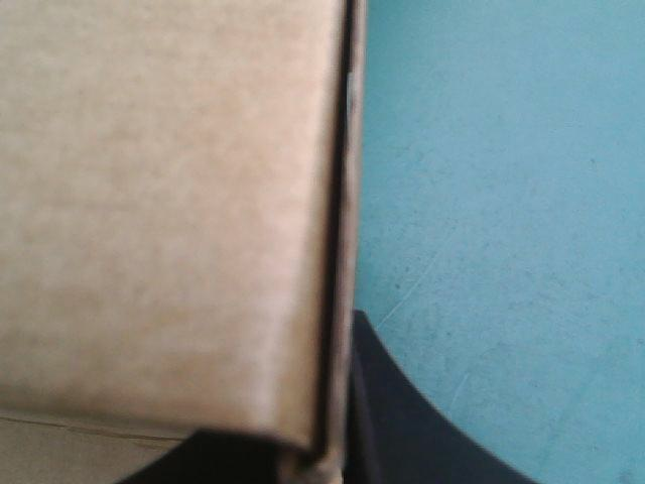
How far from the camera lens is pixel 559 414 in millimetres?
214

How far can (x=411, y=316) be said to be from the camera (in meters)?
0.234

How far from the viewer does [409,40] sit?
0.287m

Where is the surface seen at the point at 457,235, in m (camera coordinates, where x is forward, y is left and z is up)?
(0.245, -0.067, -0.009)

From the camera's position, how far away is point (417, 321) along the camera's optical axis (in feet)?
0.764

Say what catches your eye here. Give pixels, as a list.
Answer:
- cover (161, 202)

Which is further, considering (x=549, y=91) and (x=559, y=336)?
(x=549, y=91)

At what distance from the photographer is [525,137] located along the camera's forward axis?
25.9 cm

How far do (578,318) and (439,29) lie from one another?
172mm

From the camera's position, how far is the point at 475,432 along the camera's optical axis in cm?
21.5

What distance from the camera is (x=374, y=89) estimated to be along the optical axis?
0.279 m

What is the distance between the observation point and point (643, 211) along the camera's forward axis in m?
0.240

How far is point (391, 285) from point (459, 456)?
174 millimetres

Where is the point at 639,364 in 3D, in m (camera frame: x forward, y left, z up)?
(0.217, -0.138, -0.063)

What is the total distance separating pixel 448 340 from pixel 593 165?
0.115m

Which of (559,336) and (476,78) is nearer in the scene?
(559,336)

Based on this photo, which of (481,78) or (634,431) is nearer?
(634,431)

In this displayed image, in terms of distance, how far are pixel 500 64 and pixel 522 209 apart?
0.281 feet
